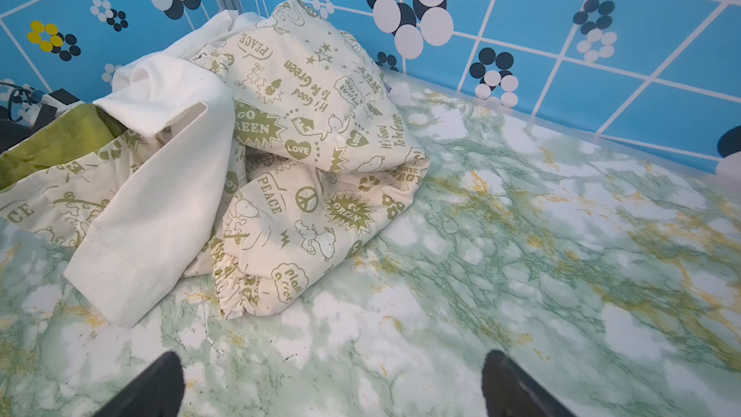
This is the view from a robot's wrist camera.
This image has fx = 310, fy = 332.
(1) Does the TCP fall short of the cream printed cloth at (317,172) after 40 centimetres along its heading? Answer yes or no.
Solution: No
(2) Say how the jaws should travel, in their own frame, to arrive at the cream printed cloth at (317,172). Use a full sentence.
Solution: The fingertips will meet the cream printed cloth at (317,172) after a gripper-frame move of 1.1 centimetres left, 6.9 centimetres down and 29.3 centimetres forward.
